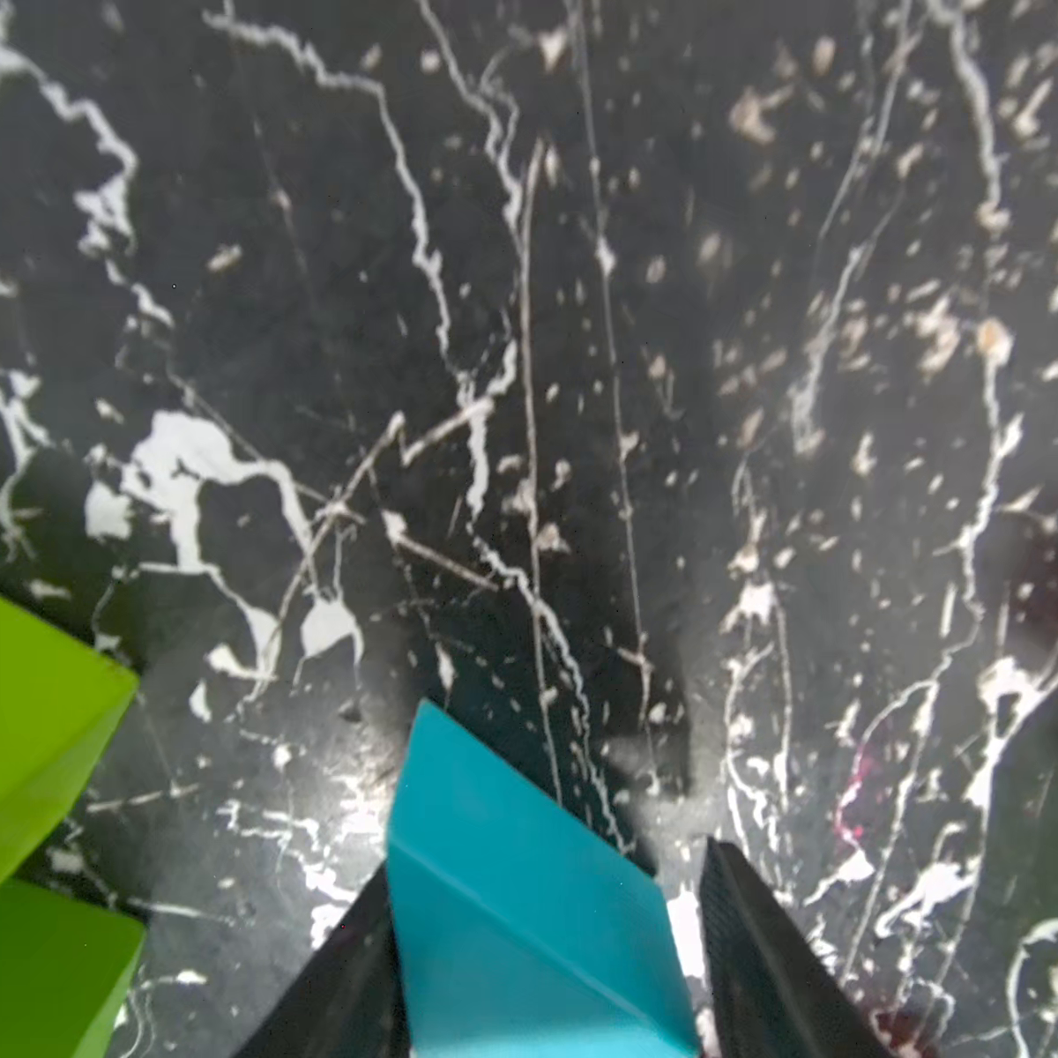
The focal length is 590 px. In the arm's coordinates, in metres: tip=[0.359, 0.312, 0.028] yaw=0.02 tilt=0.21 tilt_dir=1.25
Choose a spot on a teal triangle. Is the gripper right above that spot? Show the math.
Teal triangle: pixel (526, 918)
Going straight down, the gripper lands at: (578, 872)
Error right in the image: about -0.008 m
Error up in the image: about 0.010 m, after correcting for the viewing angle (in raw pixels, the point is below the landing spot)
Image right, in the arm's axes = (cos(yaw), sin(yaw)) = (cos(0.02), sin(0.02)) = (1.000, 0.020)
Image up, in the arm's axes = (-sin(yaw), cos(yaw)) = (-0.020, 1.000)
Move = error right * image right + error up * image up = -0.008 * (1.000, 0.020) + 0.010 * (-0.020, 1.000) = (-0.008, 0.010) m
Target = tip + move = (0.359, 0.312) + (-0.008, 0.010) = (0.351, 0.322) m
Length of the move = sqrt((-0.008)^2 + 0.010^2) = 0.013 m
Lined up (within 0.02 m)? 0.013 < 0.02, so yes
